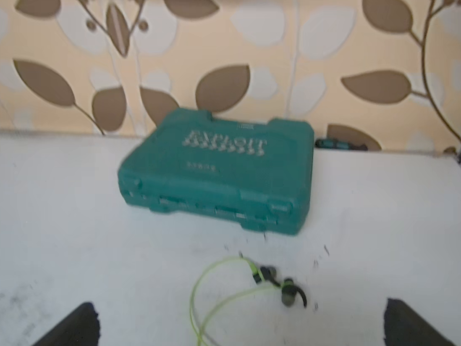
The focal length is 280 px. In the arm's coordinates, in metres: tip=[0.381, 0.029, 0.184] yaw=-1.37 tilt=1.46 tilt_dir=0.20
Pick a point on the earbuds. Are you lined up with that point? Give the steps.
Earbuds: pixel (279, 289)
Where the gripper would land if lowered straight down: below the picture
Offset right in the picture: about 0.038 m
Offset up in the picture: about 0.122 m
Picture right, in the arm's axes = (cos(yaw), sin(yaw)) = (cos(-1.37), sin(-1.37)) = (0.199, -0.980)
Picture up, in the arm's axes = (-sin(yaw), cos(yaw)) = (0.980, 0.199)
Move = offset right * picture right + offset up * picture up = 0.038 * (0.199, -0.980) + 0.122 * (0.980, 0.199) = (0.127, -0.013) m
New position = tip + move = (0.381, 0.029) + (0.127, -0.013) = (0.508, 0.016) m
Length of the move = sqrt(0.127^2 + (-0.013)^2) = 0.128 m
Lined up (within 0.02 m)? 0.128 >= 0.02, so no
